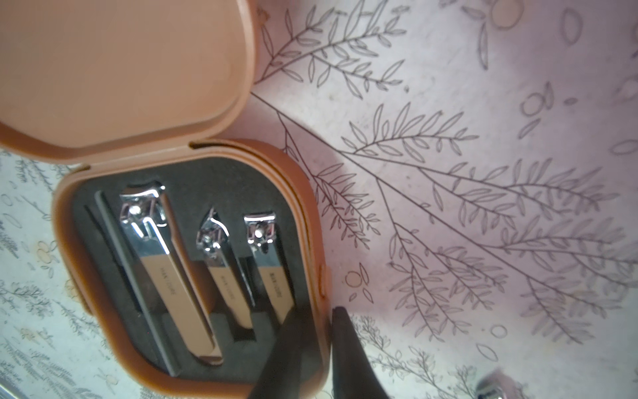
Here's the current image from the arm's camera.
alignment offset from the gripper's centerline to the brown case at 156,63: 2 in left and 4 in up
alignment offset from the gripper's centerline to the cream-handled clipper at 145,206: 2 in left and 2 in up
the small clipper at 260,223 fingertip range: 2 in
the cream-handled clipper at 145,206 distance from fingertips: 3 in
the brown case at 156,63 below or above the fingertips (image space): above
